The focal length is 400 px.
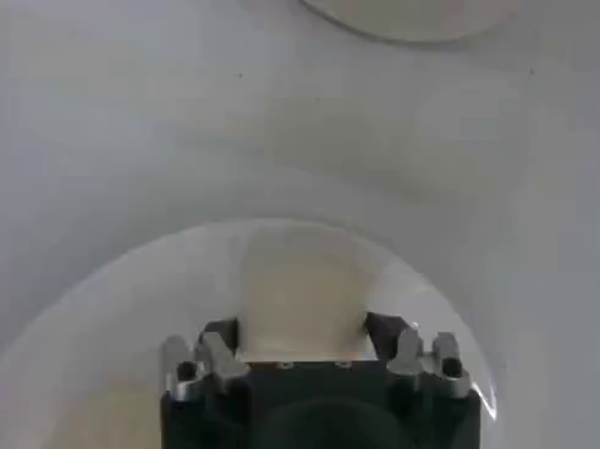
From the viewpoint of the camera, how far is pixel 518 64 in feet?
1.02

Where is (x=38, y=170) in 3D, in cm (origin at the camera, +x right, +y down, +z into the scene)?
(-13.8, -2.9, 20.4)

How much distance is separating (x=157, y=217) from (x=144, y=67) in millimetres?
87

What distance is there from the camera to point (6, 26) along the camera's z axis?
8.10 inches

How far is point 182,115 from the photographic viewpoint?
0.23m

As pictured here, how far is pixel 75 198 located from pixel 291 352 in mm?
145

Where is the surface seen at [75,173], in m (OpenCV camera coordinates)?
(-0.121, -0.027, 0.209)

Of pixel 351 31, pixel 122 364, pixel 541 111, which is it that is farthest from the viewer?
pixel 541 111

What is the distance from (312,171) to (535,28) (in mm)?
225

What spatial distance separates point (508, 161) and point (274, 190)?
180 millimetres

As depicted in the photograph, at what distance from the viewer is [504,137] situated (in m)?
0.30

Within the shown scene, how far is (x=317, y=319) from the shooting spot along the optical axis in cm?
22.8

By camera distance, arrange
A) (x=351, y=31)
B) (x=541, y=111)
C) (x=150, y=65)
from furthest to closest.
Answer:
(x=541, y=111)
(x=351, y=31)
(x=150, y=65)

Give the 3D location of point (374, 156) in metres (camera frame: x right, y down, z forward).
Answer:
(0.049, -0.044, 0.265)

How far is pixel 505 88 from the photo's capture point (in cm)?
30.4

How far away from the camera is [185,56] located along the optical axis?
233mm

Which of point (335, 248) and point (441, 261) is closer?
point (335, 248)

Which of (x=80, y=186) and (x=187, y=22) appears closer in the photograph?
(x=80, y=186)

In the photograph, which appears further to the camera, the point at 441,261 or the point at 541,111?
the point at 541,111

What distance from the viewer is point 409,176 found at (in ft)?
0.89

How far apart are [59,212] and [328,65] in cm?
18.4

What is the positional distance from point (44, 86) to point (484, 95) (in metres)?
0.29

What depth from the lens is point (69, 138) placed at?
0.689 ft
